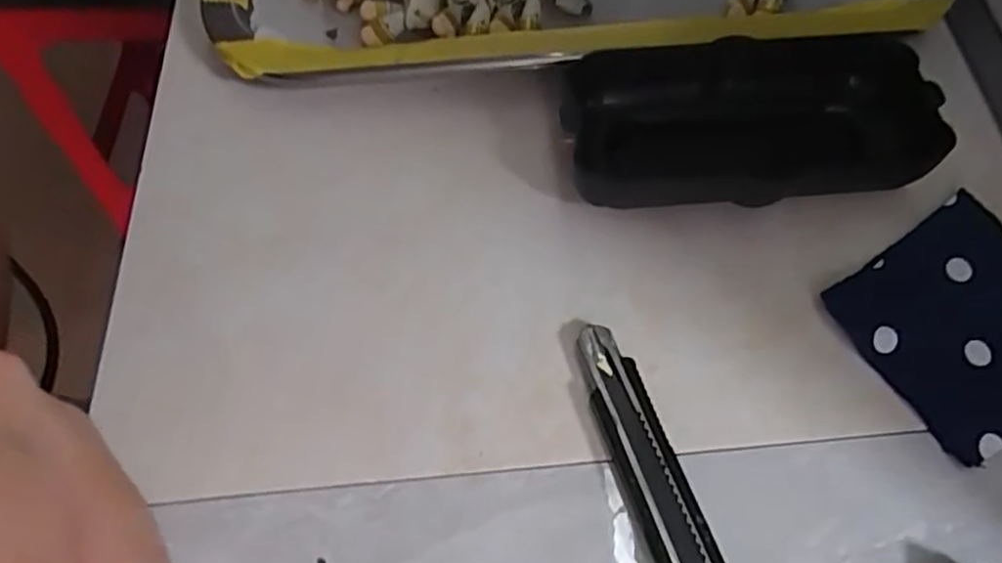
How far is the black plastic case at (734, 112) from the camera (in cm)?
21.7
